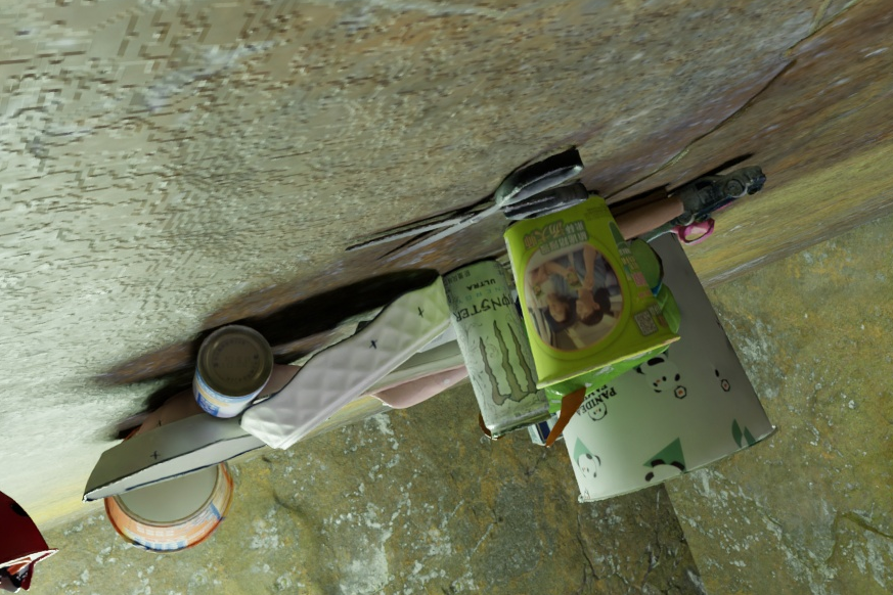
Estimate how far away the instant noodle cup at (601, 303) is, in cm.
70.0
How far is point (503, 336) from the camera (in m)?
0.782
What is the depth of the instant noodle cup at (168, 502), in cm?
108.2
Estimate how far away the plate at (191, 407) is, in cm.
95.6
